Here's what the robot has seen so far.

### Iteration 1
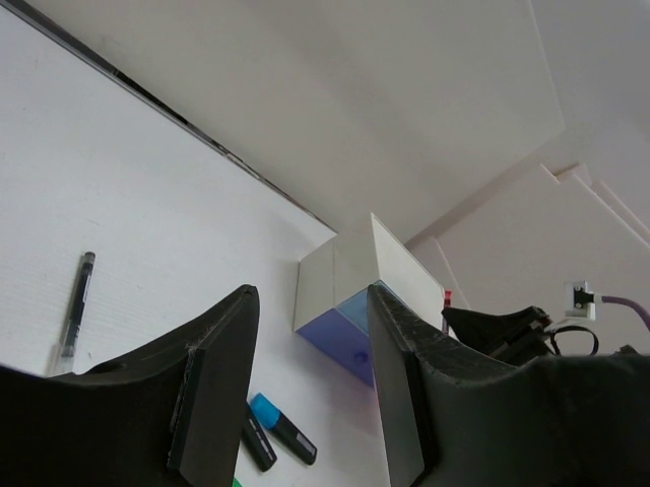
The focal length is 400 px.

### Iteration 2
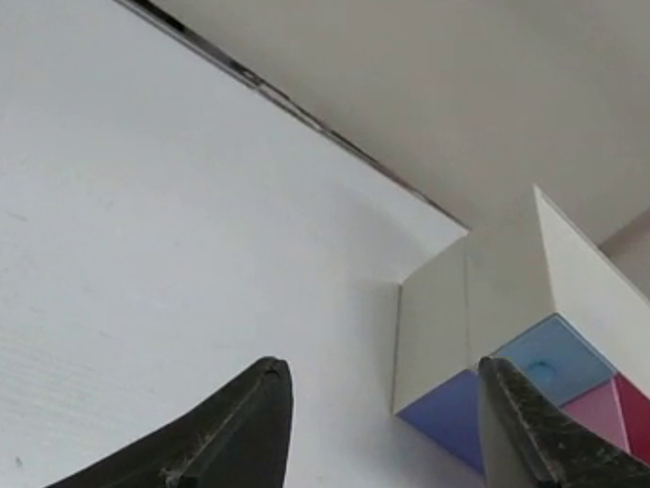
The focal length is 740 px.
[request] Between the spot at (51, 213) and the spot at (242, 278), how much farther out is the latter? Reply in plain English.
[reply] Relative to the camera, the spot at (242, 278) is deeper than the spot at (51, 213) by 89 mm.
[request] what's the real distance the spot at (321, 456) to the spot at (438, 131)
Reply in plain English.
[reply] The estimated distance from the spot at (438, 131) to the spot at (321, 456) is 472 mm.
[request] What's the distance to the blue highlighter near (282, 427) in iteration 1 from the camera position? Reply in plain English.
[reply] Along the camera's viewing axis, the blue highlighter near (282, 427) in iteration 1 is 446 mm out.
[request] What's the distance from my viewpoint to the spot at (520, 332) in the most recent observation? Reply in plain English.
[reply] The spot at (520, 332) in the most recent observation lies at roughly 503 mm from the camera.
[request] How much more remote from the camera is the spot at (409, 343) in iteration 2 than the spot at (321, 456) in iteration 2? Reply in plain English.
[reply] The difference in camera distance, the spot at (409, 343) in iteration 2 minus the spot at (321, 456) in iteration 2, is 135 mm.
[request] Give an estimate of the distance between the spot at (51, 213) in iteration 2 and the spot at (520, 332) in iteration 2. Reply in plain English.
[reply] In the real scene, the spot at (51, 213) in iteration 2 and the spot at (520, 332) in iteration 2 are separated by 310 mm, point to point.
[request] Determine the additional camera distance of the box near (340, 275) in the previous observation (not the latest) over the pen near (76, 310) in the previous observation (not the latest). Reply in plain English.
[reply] The distance from the camera to the box near (340, 275) in the previous observation (not the latest) exceeds that to the pen near (76, 310) in the previous observation (not the latest) by 252 mm.
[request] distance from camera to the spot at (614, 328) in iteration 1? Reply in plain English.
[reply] The photo places the spot at (614, 328) in iteration 1 at a depth of 744 mm.
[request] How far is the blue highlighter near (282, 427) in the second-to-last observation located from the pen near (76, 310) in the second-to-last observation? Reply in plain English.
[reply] A string stretched from the blue highlighter near (282, 427) in the second-to-last observation to the pen near (76, 310) in the second-to-last observation would measure 245 mm.
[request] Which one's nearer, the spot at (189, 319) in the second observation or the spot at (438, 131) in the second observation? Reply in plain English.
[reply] Comparing the spot at (189, 319) in the second observation with the spot at (438, 131) in the second observation, the nearer to the camera is the spot at (189, 319) in the second observation.
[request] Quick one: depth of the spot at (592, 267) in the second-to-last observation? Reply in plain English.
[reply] The estimated depth of the spot at (592, 267) in the second-to-last observation from the camera is 802 mm.
